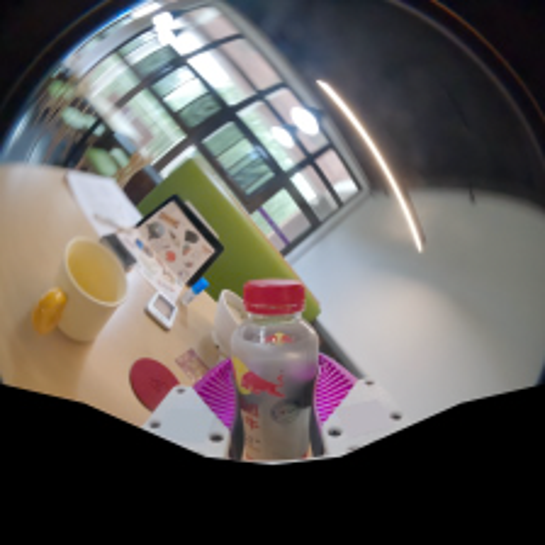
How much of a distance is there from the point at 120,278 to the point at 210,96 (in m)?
3.27

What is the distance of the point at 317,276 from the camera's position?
2.03m

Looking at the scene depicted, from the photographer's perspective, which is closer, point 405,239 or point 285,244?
point 405,239

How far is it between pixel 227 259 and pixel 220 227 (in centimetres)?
19.0

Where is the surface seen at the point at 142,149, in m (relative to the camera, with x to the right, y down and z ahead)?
(-1.874, -1.734, 2.199)

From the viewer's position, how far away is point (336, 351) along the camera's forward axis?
117.6cm

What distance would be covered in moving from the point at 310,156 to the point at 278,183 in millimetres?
658

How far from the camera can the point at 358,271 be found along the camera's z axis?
1.65 metres

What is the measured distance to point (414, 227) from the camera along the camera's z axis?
43.45 inches

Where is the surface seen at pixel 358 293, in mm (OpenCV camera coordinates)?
(620, 159, 1461)

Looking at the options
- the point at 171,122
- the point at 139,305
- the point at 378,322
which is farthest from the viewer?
the point at 171,122

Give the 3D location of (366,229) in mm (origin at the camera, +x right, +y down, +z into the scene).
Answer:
(962, -432, 2044)

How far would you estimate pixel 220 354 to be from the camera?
0.49 metres

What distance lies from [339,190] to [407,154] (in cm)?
146.9

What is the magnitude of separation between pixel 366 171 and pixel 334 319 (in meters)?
2.32

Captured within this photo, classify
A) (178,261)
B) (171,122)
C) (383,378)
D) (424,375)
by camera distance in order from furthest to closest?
(171,122), (383,378), (424,375), (178,261)

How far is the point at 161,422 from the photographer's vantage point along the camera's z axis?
61 mm

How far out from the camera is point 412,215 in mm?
1076

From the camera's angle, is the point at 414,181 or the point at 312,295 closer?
the point at 312,295

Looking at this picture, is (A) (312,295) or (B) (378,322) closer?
(B) (378,322)

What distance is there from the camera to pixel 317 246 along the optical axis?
2.52 metres

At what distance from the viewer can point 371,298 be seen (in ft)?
4.40

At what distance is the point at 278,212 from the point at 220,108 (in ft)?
6.06
